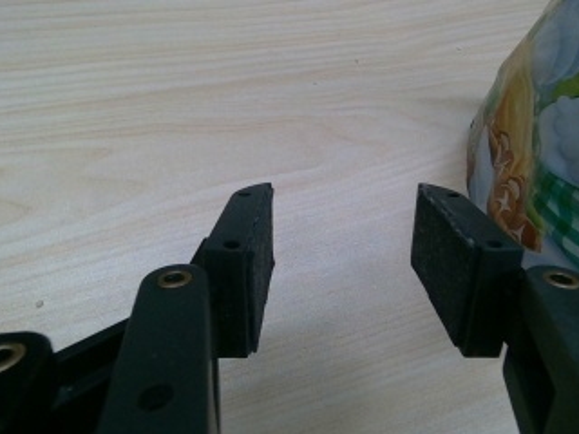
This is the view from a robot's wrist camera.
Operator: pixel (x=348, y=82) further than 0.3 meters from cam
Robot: No.
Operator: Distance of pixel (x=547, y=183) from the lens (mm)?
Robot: 107
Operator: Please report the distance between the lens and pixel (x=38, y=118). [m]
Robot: 0.177
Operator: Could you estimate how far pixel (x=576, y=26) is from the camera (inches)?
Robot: 3.9
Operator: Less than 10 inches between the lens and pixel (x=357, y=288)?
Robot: Yes.
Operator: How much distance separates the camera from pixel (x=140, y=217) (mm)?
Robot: 154
